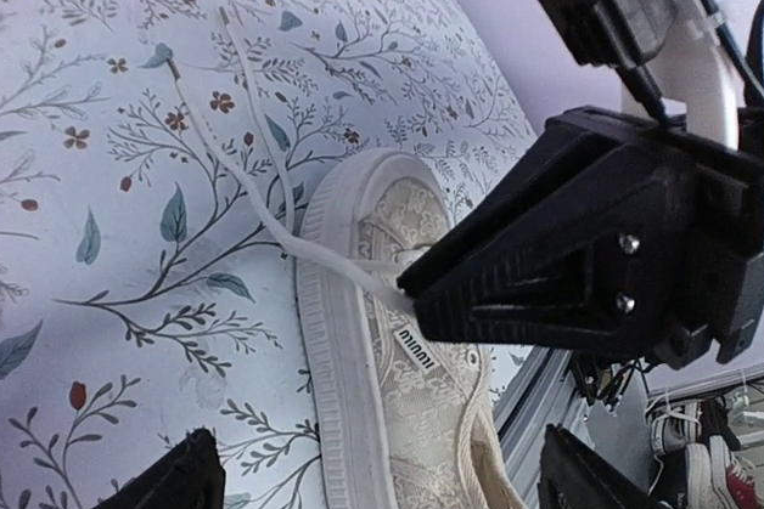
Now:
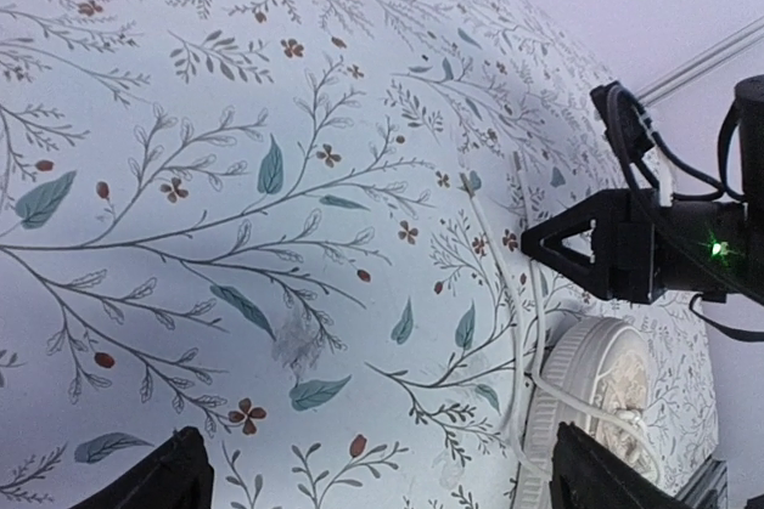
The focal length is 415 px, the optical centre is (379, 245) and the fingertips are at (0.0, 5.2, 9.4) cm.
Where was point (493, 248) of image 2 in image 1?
[197, 117]
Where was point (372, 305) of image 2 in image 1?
[46, 233]
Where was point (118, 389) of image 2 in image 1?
out of view
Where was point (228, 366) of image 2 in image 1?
out of view
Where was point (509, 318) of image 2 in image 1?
[236, 188]
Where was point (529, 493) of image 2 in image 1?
[325, 382]
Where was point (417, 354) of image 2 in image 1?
[116, 267]
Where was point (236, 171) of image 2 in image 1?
out of view
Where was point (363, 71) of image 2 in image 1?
out of view
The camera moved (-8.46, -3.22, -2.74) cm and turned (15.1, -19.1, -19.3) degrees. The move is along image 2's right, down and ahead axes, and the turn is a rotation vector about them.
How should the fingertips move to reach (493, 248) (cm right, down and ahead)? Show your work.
Same point in image 1: (197, 117)
Lens distortion: too large to triangulate
Estimated depth ~ 27.4 cm
Right of the camera ~ 7.7 cm
Down from the camera ~ 0.2 cm
From the fingertips = (right, down, depth) - fingertips = (7.7, 0.2, 27.4) - (0.0, 5.2, 9.4) = (7.7, -5.0, 18.0) cm
Is that point where the fingertips would close? no
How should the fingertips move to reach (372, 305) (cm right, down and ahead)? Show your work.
Same point in image 1: (46, 233)
Lens distortion: too large to triangulate
Estimated depth ~ 20.8 cm
Right of the camera = (x - centre x) * depth / focal length = (372 - 379) * 20.8 / 415 = -0.4 cm
Down from the camera = (y - centre y) * depth / focal length = (305 - 245) * 20.8 / 415 = 3.0 cm
From the fingertips = (right, down, depth) - fingertips = (-0.4, 3.0, 20.8) - (0.0, 5.2, 9.4) = (-0.4, -2.2, 11.4) cm
Is that point where the fingertips would close? no
